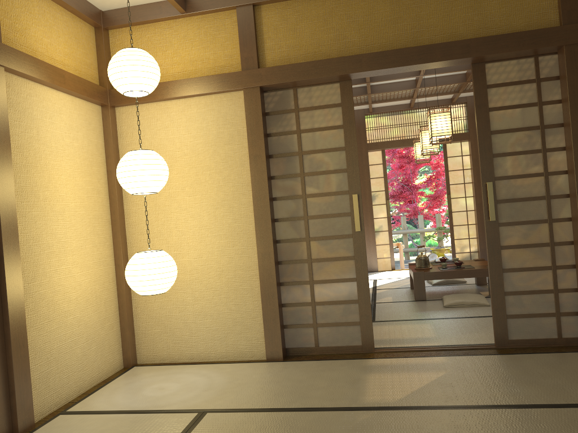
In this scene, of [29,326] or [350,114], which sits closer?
[29,326]

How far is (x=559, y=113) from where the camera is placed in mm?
3814

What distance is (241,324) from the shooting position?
4.16 m

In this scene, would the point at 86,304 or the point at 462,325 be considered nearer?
the point at 86,304

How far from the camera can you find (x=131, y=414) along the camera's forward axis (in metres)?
3.14

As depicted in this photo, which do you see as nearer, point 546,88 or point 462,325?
point 546,88

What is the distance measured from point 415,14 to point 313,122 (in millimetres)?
1136

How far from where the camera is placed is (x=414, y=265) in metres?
6.82

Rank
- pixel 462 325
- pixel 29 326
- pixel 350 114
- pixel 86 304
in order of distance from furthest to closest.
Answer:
pixel 462 325 → pixel 350 114 → pixel 86 304 → pixel 29 326

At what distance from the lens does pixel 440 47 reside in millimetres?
3771

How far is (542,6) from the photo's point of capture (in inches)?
146

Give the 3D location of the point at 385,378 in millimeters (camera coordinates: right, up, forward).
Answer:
(657, -1101, 3395)

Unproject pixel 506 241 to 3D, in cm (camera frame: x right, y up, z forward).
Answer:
(169, -20, 390)

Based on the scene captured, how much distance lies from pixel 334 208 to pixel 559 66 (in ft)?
6.57

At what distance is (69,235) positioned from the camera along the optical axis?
366 centimetres

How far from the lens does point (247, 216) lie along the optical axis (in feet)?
13.6

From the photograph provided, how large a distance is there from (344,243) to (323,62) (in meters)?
1.45

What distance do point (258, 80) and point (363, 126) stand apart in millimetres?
5392

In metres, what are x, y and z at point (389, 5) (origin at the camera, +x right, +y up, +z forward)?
(0.78, 1.65, 3.90)

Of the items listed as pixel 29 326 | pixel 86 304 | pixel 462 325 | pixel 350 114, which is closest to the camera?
pixel 29 326

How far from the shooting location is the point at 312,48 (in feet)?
13.2

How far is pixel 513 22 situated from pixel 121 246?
3.57 m

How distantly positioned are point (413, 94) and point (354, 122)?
14.4ft
